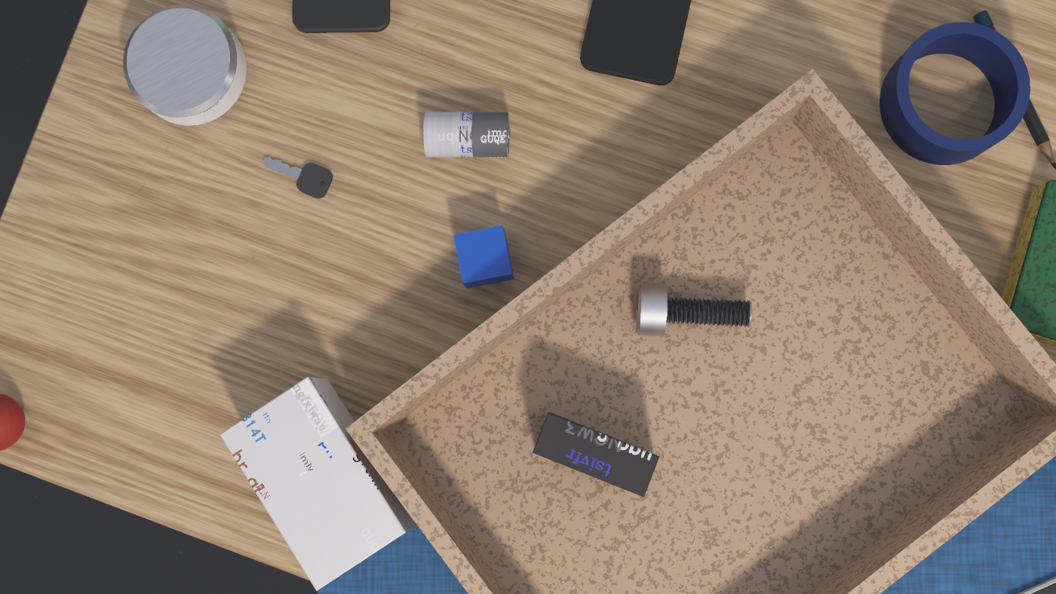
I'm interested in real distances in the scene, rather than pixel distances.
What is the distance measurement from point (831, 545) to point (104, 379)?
21.51 inches

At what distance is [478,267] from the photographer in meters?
0.865

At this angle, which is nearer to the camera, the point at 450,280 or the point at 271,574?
the point at 450,280

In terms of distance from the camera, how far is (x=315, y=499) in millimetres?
818

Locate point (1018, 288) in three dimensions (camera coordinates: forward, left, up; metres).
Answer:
(0.852, -0.345, 0.006)

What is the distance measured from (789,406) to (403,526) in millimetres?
289

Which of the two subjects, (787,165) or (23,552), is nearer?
(787,165)

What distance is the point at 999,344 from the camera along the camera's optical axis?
0.831 metres

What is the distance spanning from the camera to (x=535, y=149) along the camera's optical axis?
0.908 m

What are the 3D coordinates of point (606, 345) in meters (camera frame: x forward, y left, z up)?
(0.886, -0.058, -0.036)

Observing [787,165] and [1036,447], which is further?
[787,165]

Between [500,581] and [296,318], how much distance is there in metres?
0.244

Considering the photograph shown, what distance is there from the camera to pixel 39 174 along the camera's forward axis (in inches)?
36.26

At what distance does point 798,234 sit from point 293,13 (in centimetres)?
41.3

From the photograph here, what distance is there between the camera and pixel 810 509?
2.851 ft

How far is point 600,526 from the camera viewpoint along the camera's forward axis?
874 millimetres

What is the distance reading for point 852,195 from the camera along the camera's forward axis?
88.9cm

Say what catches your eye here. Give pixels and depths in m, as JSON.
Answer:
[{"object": "key", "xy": [305, 176], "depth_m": 0.909}, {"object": "box", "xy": [317, 480], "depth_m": 0.819}]
